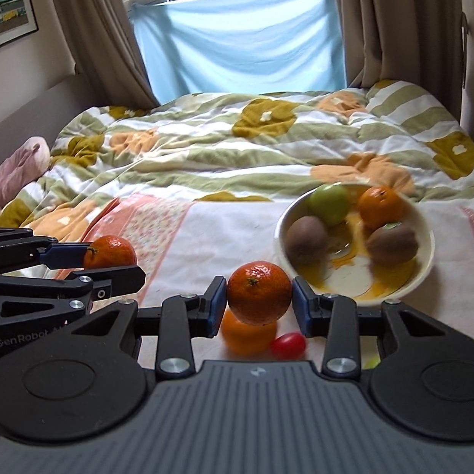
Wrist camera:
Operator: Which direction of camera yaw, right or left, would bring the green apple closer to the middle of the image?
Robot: right
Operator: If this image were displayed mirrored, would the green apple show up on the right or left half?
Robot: left
